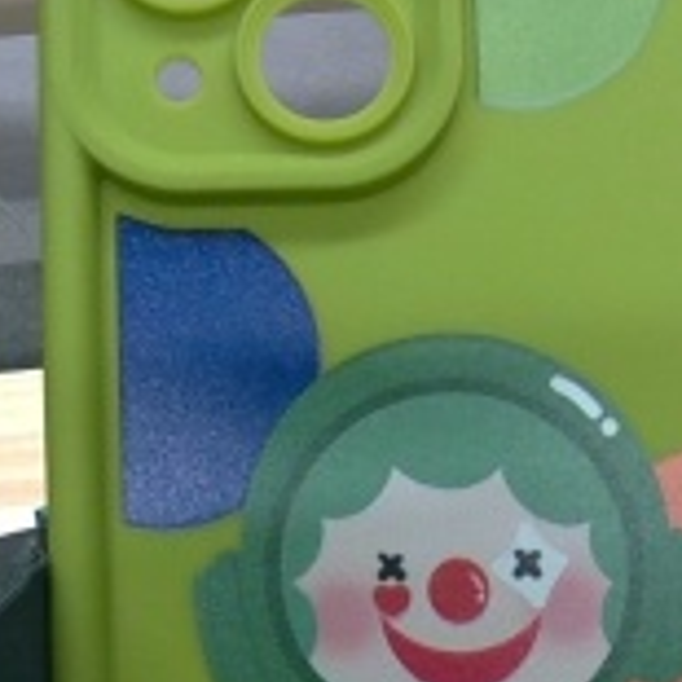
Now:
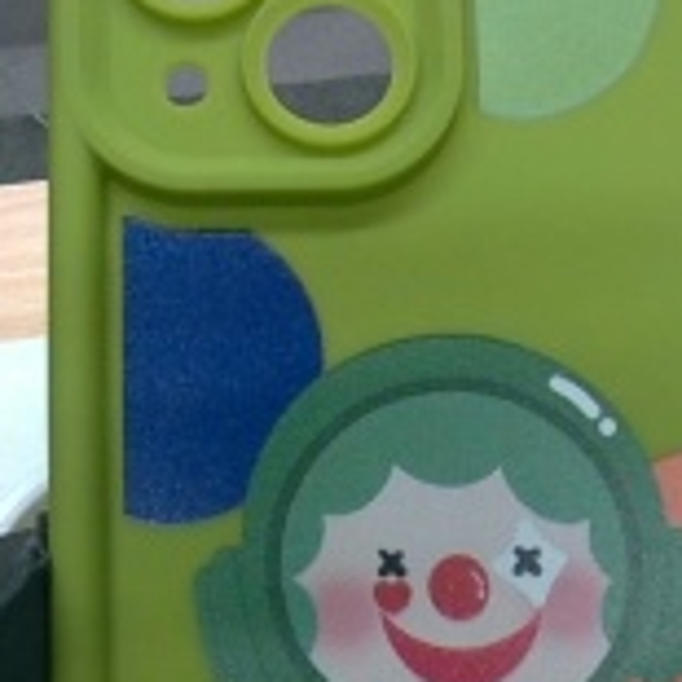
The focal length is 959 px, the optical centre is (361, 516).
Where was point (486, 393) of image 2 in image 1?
moved
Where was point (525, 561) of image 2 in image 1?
moved
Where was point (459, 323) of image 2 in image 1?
moved
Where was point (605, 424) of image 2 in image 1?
moved
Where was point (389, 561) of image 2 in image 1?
moved
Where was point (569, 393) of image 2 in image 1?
moved
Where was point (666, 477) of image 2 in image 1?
moved
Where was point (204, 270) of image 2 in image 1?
moved
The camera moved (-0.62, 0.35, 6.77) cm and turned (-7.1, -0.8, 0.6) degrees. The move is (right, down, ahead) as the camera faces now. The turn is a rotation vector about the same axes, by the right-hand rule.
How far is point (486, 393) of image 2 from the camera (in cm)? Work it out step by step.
In image 1: it moved, so can't triangulate
Estimated depth: about 9.2 cm
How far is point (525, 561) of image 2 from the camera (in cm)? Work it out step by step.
In image 1: it moved, so can't triangulate
Estimated depth: about 9.2 cm
